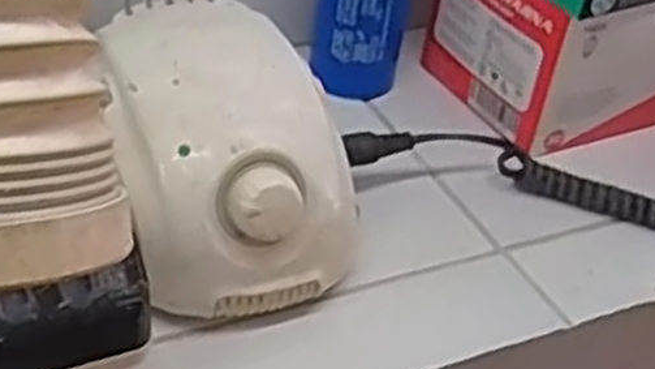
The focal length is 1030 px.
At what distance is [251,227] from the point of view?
0.403 m

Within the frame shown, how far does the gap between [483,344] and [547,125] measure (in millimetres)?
149

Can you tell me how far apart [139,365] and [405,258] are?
0.457 ft

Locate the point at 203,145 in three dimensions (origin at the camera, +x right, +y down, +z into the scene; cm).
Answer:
(-4.9, -1.6, 40.8)

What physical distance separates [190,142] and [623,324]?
20.2cm

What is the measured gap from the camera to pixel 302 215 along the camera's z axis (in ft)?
1.388

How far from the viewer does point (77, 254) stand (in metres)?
0.224

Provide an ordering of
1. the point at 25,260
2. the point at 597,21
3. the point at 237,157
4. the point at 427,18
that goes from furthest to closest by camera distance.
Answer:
the point at 427,18, the point at 597,21, the point at 237,157, the point at 25,260

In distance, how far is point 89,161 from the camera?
23.2 cm

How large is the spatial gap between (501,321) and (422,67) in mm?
195

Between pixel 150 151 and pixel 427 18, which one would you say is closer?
pixel 150 151

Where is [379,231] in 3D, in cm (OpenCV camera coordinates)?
(2.4, 2.2, 48.8)

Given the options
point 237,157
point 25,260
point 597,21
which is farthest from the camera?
point 597,21

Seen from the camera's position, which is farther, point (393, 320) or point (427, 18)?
point (427, 18)

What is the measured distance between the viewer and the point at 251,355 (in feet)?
1.383

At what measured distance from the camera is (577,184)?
1.708 ft

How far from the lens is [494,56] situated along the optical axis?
550 millimetres

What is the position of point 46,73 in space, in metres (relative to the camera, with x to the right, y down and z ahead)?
(-0.062, -0.024, 0.222)

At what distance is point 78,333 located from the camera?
0.356 m

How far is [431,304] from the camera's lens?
460 mm

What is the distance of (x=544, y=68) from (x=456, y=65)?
73 mm

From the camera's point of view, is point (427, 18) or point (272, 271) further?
point (427, 18)

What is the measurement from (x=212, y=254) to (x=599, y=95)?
25.1 centimetres
